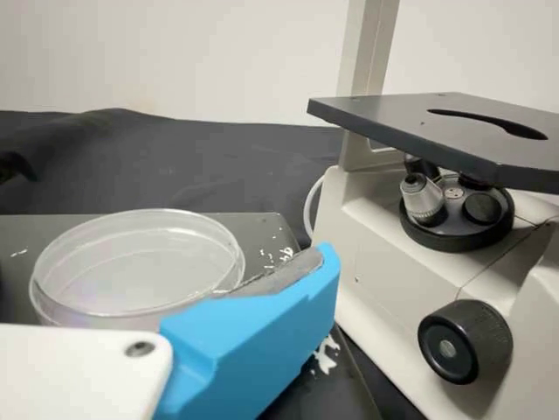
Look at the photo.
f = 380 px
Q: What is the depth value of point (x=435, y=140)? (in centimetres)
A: 21.4 centimetres
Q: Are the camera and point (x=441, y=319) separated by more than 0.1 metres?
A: yes
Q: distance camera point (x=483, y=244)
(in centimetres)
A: 27.0 centimetres
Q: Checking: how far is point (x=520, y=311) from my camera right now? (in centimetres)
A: 21.1 centimetres
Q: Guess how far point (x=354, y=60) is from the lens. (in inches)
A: 12.6 inches
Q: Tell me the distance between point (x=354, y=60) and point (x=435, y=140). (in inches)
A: 5.4 inches
